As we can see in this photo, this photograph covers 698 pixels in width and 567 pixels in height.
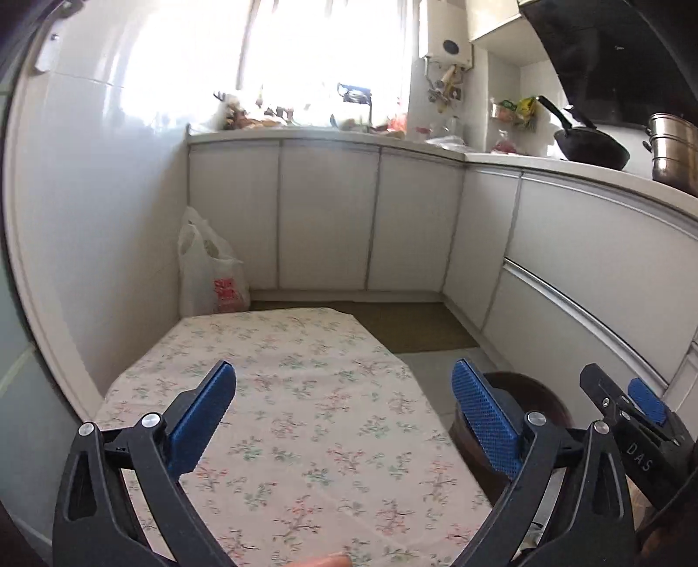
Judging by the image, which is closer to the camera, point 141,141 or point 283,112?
point 141,141

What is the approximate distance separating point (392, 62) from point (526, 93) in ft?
2.902

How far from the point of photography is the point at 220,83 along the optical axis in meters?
1.012

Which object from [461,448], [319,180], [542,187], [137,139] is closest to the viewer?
[461,448]

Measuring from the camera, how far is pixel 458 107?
4.493 ft

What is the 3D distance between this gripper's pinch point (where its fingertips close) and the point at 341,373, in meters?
0.398

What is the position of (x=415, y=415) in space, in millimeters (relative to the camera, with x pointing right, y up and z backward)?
(125, -218, -416)

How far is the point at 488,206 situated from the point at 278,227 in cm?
86.3

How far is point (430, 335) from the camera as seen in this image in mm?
1110

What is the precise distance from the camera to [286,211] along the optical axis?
105.7cm

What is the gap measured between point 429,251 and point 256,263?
794 millimetres

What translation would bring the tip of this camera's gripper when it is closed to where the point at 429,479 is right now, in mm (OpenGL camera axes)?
(124, -239, -169)

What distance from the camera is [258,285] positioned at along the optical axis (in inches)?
46.42

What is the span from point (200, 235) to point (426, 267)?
1.003 metres

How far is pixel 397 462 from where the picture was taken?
0.329 meters

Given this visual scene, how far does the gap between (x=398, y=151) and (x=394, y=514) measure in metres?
1.161

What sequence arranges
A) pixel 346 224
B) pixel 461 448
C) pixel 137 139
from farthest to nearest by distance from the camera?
1. pixel 346 224
2. pixel 137 139
3. pixel 461 448

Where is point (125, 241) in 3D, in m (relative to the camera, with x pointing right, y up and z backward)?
(-0.613, 0.132, -0.564)

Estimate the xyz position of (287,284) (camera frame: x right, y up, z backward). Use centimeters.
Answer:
(-25.4, 2.0, -120.2)

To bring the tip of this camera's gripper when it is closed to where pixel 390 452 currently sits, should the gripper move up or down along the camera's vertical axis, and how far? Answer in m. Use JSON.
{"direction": "down", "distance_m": 0.213}

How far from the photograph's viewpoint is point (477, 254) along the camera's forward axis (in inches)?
39.75

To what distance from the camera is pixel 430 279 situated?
1.291 meters

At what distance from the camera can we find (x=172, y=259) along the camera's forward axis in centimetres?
87.4

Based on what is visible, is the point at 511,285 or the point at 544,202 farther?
the point at 511,285

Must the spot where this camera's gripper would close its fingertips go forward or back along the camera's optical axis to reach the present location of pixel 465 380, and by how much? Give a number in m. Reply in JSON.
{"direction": "back", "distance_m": 0.032}

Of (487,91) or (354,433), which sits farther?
(487,91)

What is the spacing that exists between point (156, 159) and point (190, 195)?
307mm
